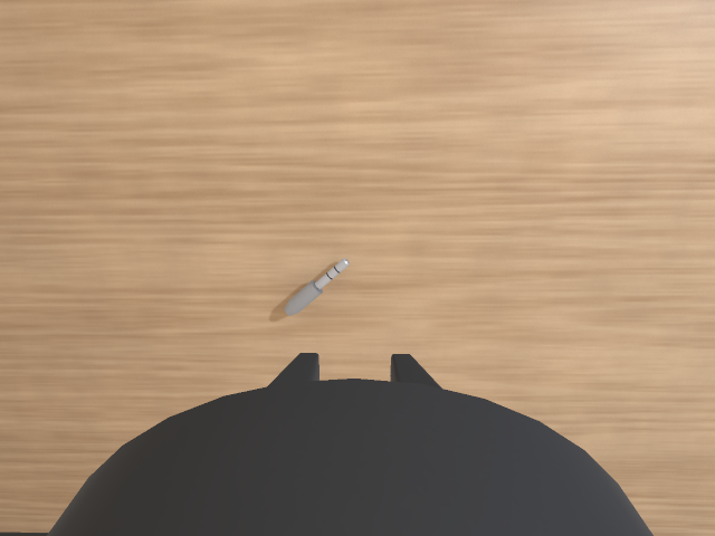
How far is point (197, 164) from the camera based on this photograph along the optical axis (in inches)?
10.90

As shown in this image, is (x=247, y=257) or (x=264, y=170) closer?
(x=264, y=170)

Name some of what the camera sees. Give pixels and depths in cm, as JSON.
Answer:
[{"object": "plug", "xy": [313, 289], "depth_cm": 29.4}]

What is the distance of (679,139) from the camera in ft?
0.86

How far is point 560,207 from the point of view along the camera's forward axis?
0.915ft

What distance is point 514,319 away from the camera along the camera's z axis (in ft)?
1.02

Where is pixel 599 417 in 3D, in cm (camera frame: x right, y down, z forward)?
(20.0, 12.3, 33.9)

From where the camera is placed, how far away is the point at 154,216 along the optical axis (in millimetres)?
291

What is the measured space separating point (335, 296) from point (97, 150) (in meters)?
0.19

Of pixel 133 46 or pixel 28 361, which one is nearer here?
pixel 133 46

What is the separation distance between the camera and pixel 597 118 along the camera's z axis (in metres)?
0.26

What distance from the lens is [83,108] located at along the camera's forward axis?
0.875 ft

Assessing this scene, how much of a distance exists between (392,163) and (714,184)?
8.36 inches

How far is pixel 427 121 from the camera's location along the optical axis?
26.2 centimetres

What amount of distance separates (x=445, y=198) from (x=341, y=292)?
3.98 inches

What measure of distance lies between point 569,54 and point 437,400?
0.28m

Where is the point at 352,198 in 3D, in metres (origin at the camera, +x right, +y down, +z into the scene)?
(-0.003, -0.048, 0.281)
